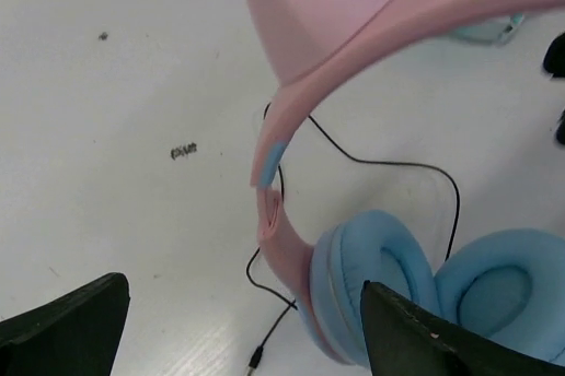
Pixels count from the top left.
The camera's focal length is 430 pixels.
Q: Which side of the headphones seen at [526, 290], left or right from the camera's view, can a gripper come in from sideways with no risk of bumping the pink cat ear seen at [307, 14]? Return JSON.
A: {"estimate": "right"}
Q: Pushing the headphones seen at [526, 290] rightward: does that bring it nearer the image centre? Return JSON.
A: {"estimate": "no"}
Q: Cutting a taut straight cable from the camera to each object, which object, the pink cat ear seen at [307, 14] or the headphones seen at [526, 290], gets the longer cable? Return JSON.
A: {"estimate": "the headphones"}
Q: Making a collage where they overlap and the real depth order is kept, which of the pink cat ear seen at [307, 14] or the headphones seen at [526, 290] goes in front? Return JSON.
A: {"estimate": "the pink cat ear"}
